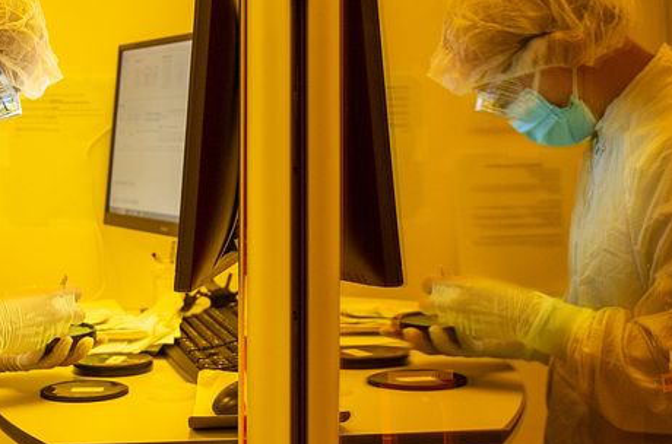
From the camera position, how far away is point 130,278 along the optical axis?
229cm

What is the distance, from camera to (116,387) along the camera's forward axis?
1565 millimetres

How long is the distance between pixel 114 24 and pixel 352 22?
4.57 ft

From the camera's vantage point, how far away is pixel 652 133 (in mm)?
382

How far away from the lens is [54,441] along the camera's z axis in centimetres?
128

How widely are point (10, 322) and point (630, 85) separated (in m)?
1.33

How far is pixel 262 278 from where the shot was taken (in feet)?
3.13

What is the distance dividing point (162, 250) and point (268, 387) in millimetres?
1302

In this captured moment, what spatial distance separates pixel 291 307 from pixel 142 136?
115 cm

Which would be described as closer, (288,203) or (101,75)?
(288,203)

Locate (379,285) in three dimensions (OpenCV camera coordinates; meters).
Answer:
(0.05, 0.07, 1.07)

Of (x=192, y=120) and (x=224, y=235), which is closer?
(x=192, y=120)

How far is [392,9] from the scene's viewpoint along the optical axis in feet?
3.06

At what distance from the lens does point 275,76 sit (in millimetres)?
949

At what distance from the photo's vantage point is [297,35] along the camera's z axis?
97 cm

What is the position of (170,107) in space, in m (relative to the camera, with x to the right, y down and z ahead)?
(-0.35, -0.24, 1.91)

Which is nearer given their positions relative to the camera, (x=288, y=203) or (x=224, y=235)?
(x=288, y=203)

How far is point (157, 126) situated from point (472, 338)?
1307mm

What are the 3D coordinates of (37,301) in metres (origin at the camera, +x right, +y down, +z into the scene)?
(-0.52, 0.14, 1.61)

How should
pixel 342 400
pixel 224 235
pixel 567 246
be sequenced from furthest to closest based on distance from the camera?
1. pixel 224 235
2. pixel 342 400
3. pixel 567 246

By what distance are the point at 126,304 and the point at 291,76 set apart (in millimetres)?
1465

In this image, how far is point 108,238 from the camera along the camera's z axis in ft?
7.49

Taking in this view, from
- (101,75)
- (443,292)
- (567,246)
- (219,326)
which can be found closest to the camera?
(567,246)
